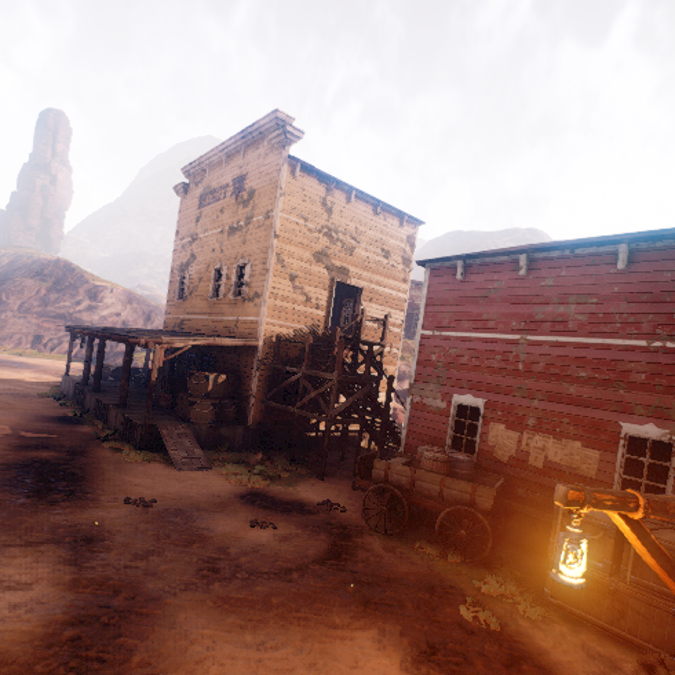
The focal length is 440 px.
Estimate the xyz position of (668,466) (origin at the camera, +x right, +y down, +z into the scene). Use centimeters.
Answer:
(636, 250, 873)

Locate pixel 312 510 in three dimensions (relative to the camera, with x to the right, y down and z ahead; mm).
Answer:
(-668, 4375, 10855)

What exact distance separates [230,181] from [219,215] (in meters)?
1.58

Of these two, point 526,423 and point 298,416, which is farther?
point 298,416

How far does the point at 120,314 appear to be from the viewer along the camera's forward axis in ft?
180

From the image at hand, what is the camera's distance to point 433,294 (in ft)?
43.8

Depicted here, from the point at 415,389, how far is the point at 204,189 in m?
15.3

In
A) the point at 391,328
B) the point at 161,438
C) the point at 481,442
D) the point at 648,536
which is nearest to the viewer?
the point at 648,536

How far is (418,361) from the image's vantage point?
43.9 ft

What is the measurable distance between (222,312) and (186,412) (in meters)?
5.38

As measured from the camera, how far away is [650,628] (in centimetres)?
678

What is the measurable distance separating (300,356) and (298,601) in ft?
38.2

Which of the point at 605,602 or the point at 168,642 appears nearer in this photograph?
the point at 168,642

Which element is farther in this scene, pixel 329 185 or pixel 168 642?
pixel 329 185

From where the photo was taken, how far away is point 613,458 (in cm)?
935

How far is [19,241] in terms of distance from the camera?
77.2 metres

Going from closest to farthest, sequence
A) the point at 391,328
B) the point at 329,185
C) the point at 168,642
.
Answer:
the point at 168,642, the point at 329,185, the point at 391,328

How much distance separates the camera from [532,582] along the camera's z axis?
866 centimetres

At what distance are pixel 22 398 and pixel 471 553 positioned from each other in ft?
68.4

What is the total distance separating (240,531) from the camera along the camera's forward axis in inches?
351

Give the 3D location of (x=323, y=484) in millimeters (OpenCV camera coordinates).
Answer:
(-475, 4516, 13264)

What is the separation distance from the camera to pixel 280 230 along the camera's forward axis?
55.2 ft

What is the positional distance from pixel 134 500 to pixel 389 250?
1535 centimetres
